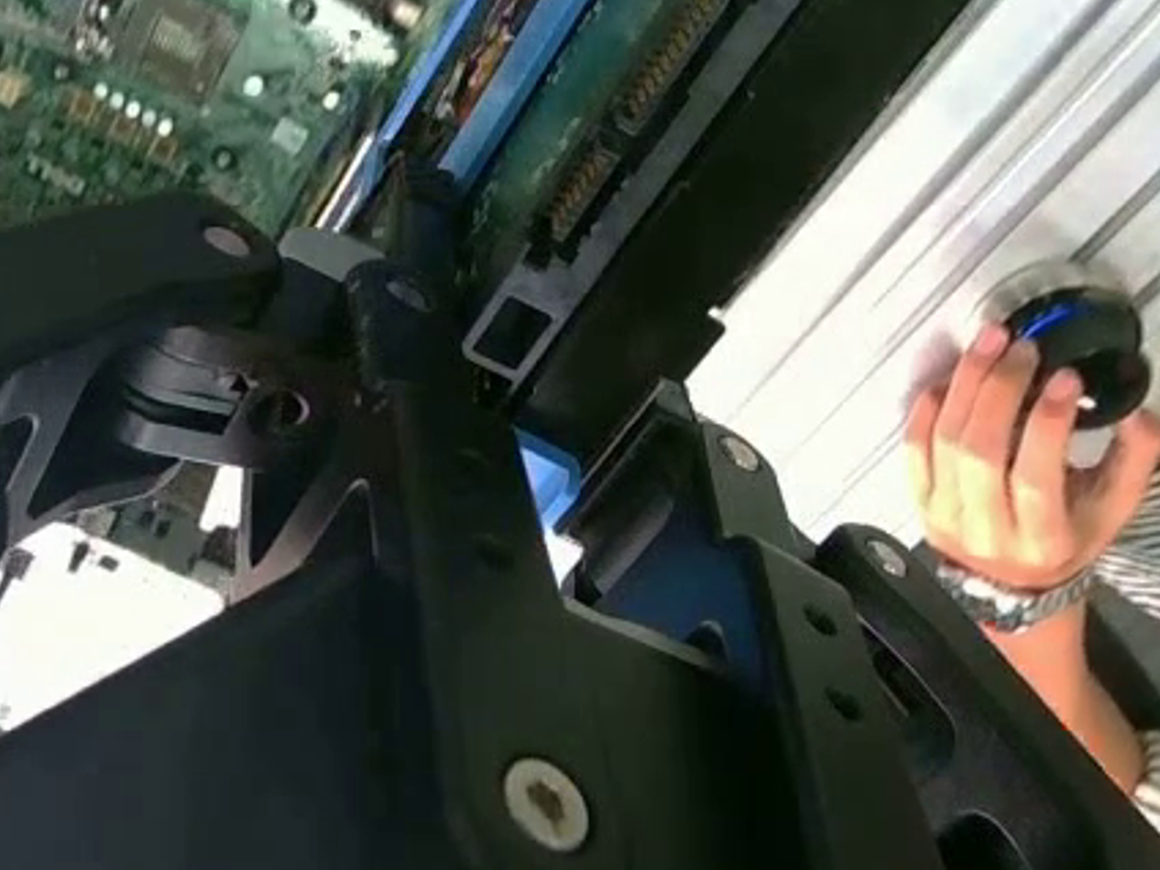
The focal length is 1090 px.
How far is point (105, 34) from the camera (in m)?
0.439
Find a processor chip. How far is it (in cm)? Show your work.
Pixel: (179, 36)
Opposite edges: (126, 8), (226, 65)
Span in the image = √((226 - 126)² + (65 - 8)²) = 115 px
True span ≈ 4.5 cm
Distance from the camera = focal length × true span / span in the image = 1090 × 4.5 / 115 = 42.7 cm
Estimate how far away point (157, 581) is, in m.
0.380
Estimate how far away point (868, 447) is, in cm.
54.9
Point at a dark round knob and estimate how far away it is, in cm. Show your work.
Pixel: (1084, 329)
Opposite edges: (1057, 291), (1122, 417)
Span in the image = √((1122 - 1057)² + (417 - 291)²) = 142 px
True span ≈ 6.1 cm
Distance from the camera = focal length × true span / span in the image = 1090 × 6.1 / 142 = 46.8 cm
